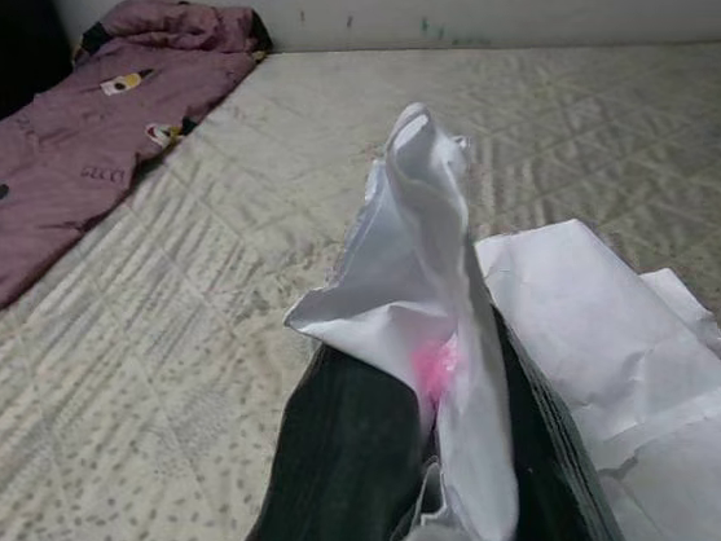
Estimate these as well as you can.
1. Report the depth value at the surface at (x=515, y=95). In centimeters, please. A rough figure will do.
97 centimeters or so.
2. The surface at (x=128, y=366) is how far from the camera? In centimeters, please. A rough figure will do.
54 centimeters, roughly.
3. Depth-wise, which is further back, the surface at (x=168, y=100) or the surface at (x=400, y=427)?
The surface at (x=168, y=100) is the more distant one.
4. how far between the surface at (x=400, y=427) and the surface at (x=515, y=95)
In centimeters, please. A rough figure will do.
They're about 100 centimeters apart.
